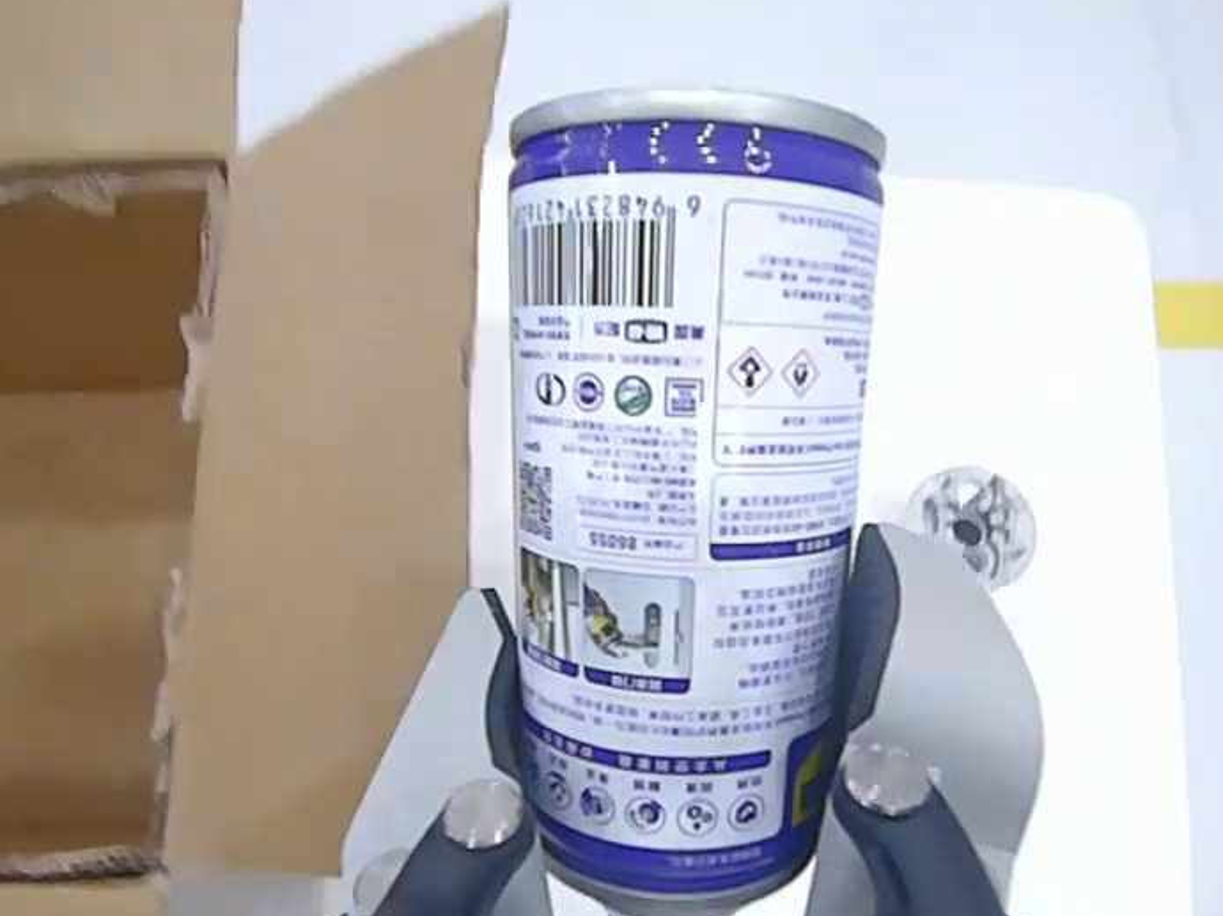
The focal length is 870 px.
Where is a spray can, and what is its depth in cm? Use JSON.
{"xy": [692, 243], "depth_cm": 8.9}
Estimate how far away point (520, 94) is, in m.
1.197
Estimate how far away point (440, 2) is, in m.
1.236
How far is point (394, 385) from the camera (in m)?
0.219
